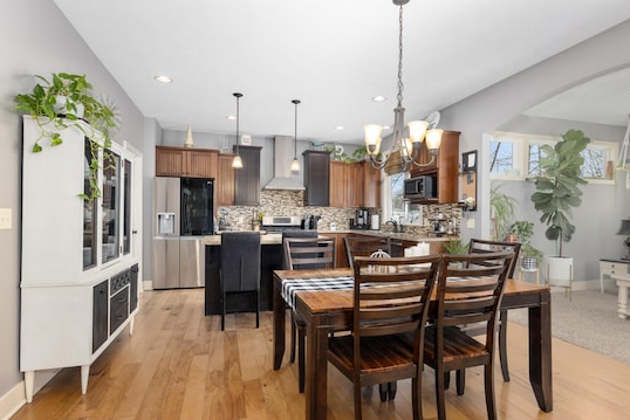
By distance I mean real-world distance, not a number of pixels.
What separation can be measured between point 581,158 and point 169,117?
594 cm

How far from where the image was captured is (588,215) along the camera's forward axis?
5.56m

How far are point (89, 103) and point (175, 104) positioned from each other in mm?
2593

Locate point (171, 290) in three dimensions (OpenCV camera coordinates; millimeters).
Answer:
(-2186, 1237, 5134)

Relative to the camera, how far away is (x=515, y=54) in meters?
3.19

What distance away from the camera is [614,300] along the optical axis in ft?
15.3

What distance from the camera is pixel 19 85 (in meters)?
2.04

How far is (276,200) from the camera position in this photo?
6641 mm

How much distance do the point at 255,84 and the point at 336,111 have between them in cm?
141

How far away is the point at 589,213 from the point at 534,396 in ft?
15.5

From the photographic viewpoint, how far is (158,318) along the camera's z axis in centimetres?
374

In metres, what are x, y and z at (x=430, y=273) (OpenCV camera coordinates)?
(0.53, 0.29, 1.55)

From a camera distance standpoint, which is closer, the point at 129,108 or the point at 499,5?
the point at 499,5

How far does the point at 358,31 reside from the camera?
283 centimetres

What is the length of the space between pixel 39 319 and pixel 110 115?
137 cm

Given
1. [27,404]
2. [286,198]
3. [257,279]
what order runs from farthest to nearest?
1. [286,198]
2. [257,279]
3. [27,404]

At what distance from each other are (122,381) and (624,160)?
6.60 metres

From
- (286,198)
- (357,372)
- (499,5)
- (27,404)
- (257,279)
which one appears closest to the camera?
(357,372)

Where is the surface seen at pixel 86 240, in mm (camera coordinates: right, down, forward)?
(-1487, 201, 2202)

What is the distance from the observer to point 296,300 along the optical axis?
181cm

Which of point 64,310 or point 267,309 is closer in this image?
point 64,310

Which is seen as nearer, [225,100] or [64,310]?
[64,310]

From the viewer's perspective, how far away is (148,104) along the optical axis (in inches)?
184
